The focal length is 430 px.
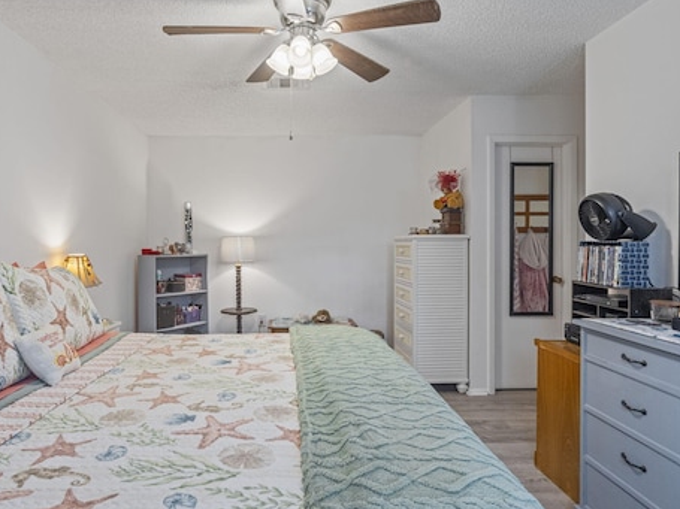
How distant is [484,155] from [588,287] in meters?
1.68

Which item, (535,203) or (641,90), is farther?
(535,203)

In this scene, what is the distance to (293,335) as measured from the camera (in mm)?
2312

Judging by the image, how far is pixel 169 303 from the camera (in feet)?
13.7

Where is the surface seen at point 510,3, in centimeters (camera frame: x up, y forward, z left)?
(122, 218, -81)

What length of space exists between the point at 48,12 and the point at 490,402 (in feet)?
12.7

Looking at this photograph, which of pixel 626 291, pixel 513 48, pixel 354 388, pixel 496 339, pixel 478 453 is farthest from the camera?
pixel 496 339

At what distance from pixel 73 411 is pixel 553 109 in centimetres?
391

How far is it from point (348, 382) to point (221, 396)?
0.43 metres

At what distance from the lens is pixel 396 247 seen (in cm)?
421

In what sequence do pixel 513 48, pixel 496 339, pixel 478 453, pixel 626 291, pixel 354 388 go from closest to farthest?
pixel 478 453, pixel 354 388, pixel 626 291, pixel 513 48, pixel 496 339

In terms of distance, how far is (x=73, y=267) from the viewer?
259 centimetres

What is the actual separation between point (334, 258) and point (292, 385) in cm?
317

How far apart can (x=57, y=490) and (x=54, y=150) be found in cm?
243

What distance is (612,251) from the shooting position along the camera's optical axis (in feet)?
6.98

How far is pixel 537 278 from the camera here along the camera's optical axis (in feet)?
12.6

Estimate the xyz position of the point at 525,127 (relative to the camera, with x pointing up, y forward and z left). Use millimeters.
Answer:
(1035, 3668, -1490)

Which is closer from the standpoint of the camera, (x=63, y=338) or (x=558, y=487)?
(x=63, y=338)

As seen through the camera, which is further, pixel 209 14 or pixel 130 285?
pixel 130 285

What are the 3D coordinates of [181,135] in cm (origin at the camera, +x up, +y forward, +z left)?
(126, 438, 168)

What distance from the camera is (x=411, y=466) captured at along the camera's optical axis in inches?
36.5

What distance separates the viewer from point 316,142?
15.1 feet

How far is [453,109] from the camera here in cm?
393
